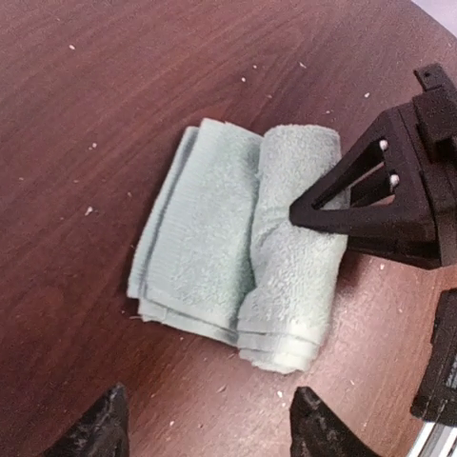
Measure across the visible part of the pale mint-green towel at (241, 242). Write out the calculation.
Real size ≈ 12.3 cm
Edge pixels: (220, 340), (264, 138)
Apparent size = √((264 − 220)² + (340 − 138)²) = 207 px
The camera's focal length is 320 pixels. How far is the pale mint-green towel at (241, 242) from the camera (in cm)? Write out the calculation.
Distance from the camera = focal length × real size ÷ apparent size = 320 × 12.3 ÷ 207 = 19.0 cm
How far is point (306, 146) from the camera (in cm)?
17.7
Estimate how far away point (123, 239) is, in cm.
18.9
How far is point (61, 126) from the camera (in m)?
0.21
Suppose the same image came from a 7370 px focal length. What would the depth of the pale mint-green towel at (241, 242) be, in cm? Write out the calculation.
Distance from the camera = focal length × real size ÷ apparent size = 7370 × 12.3 ÷ 207 = 437.9 cm
